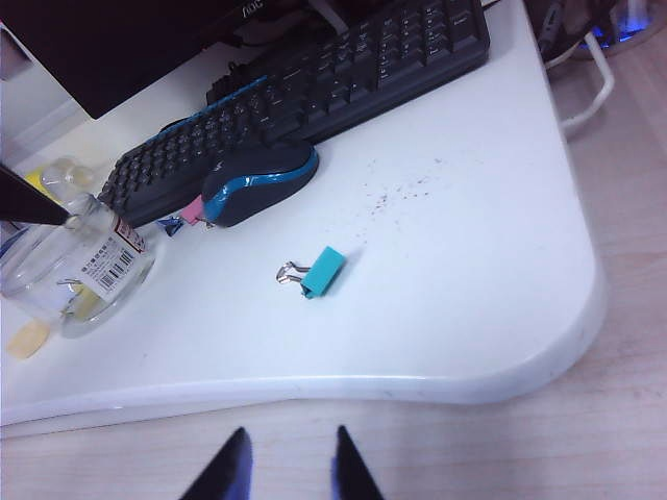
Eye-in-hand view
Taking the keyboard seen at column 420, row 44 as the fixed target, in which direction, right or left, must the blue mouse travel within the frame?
right
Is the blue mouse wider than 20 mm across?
Yep
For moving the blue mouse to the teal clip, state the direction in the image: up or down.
down
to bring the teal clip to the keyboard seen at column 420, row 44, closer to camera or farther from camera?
farther
